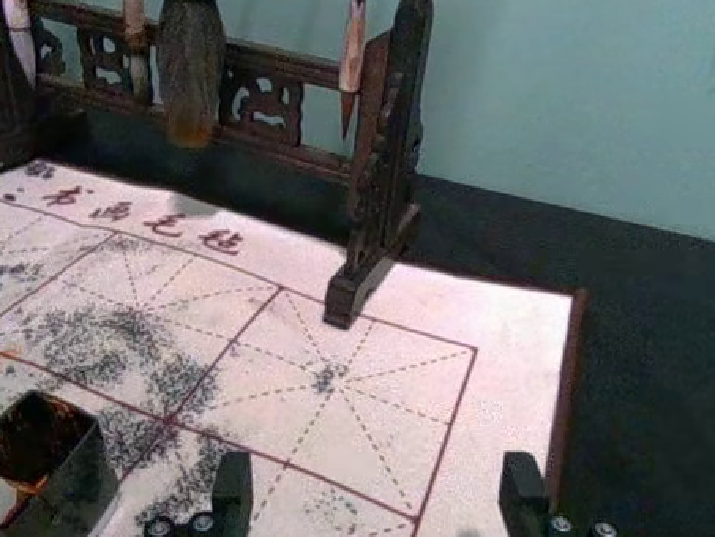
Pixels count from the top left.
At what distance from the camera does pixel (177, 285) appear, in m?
0.306 m
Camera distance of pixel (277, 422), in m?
0.242 m
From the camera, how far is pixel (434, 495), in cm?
22.3 cm
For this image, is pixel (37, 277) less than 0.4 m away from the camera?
yes
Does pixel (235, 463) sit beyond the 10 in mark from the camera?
no
